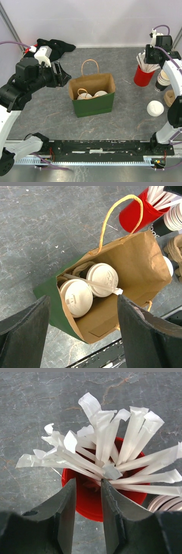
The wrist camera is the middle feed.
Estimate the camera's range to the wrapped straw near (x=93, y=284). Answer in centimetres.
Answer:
Close to 40.8 centimetres.
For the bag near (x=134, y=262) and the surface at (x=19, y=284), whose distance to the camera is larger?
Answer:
I'd go with the surface at (x=19, y=284).
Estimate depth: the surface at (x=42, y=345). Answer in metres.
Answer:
Close to 0.119 metres.
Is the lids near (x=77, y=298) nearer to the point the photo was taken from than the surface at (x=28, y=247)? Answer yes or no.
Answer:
Yes.
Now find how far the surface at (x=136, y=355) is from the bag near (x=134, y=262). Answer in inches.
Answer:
Estimated: 12.1 inches.
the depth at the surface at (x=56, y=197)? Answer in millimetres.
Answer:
The camera is 552 millimetres from the surface at (x=56, y=197).
